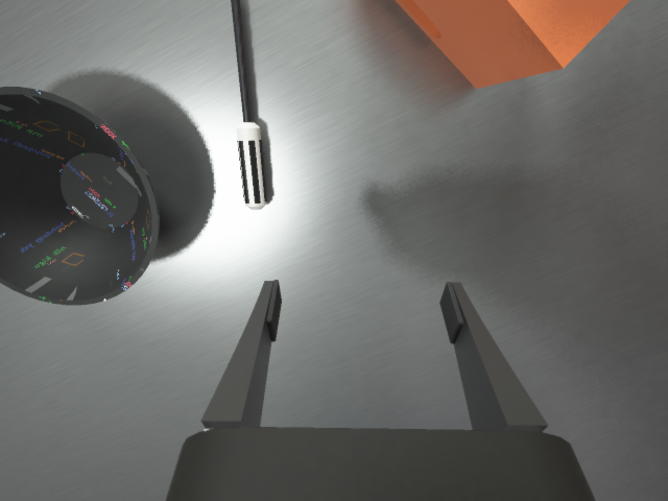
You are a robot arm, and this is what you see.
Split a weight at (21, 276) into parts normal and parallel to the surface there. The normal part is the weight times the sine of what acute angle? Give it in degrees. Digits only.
23
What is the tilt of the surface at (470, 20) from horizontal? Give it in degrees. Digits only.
90
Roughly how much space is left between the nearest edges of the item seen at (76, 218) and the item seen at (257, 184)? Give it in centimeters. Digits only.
4.9
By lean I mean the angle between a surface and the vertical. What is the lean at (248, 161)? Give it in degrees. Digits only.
85
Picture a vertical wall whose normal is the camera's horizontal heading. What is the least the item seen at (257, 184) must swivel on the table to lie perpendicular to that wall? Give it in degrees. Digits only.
1
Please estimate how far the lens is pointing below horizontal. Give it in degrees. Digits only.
70
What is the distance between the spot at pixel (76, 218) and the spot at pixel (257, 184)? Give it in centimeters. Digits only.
12.6
